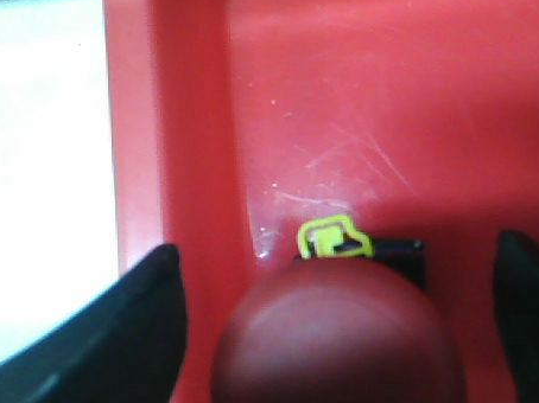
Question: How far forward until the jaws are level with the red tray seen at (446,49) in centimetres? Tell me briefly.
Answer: Close to 7.0 centimeters.

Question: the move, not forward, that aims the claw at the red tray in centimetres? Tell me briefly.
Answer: You'd go 3.0 centimeters to the right and 3.1 centimeters up.

